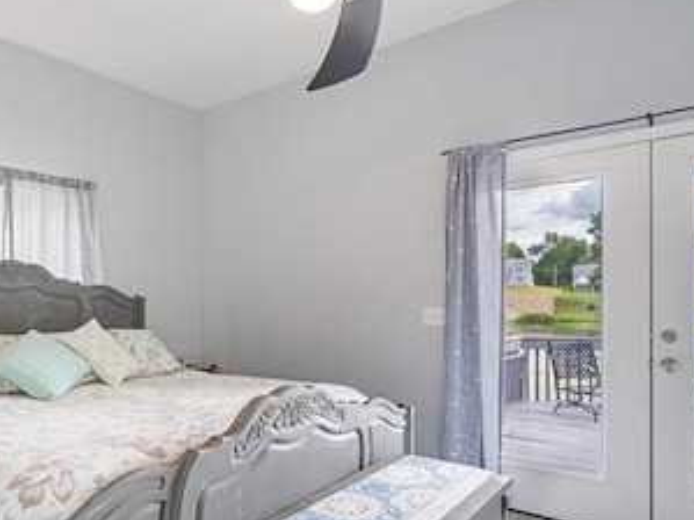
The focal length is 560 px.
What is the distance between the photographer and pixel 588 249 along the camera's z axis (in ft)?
10.9

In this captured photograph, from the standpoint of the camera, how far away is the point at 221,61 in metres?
4.07

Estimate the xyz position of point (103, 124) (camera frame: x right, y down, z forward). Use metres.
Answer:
(-1.85, -1.00, 4.12)

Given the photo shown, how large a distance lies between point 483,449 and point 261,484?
1826 mm

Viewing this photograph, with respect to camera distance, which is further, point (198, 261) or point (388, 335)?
point (198, 261)

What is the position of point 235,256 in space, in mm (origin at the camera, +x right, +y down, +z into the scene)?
(-978, -7, 4689)

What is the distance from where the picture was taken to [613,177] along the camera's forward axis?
3229 mm

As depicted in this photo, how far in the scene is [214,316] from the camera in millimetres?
4773

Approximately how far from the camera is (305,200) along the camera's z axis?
432 cm

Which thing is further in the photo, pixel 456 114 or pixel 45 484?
pixel 456 114

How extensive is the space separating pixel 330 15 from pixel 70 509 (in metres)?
3.06

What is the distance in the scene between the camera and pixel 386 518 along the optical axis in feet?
5.87

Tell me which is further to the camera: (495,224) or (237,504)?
(495,224)

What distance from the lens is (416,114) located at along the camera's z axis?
3.87 m

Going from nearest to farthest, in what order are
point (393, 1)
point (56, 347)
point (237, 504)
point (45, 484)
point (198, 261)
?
point (45, 484) < point (237, 504) < point (56, 347) < point (393, 1) < point (198, 261)

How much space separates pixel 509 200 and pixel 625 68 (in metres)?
0.86

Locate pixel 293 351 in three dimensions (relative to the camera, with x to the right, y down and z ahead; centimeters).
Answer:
(-44, 73, 429)

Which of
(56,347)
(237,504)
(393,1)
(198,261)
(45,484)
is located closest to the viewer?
(45,484)

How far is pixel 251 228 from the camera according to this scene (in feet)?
15.1

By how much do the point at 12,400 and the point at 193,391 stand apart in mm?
875

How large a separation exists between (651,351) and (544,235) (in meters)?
0.83

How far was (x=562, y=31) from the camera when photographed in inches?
135

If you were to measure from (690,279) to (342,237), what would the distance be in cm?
207
